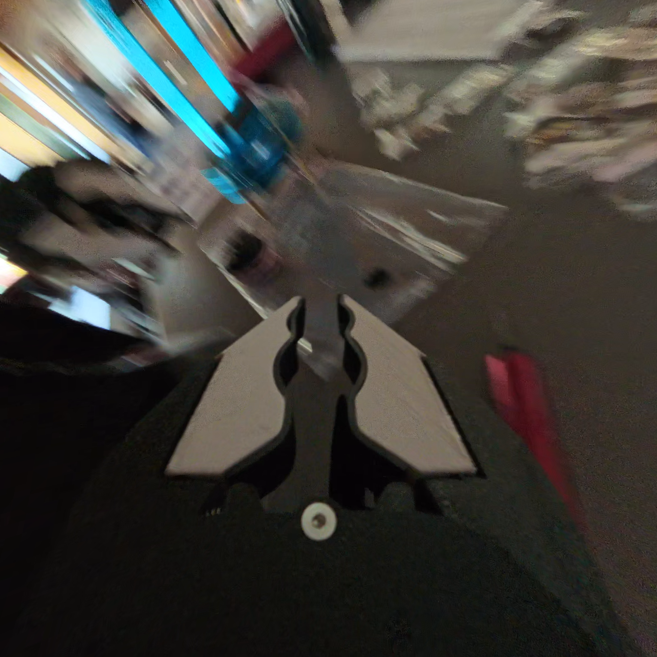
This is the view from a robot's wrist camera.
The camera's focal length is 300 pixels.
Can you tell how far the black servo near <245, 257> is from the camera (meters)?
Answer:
0.285
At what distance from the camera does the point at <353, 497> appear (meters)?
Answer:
0.175
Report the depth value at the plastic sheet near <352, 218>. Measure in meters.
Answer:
0.284
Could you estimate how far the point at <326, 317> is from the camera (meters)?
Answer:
0.246
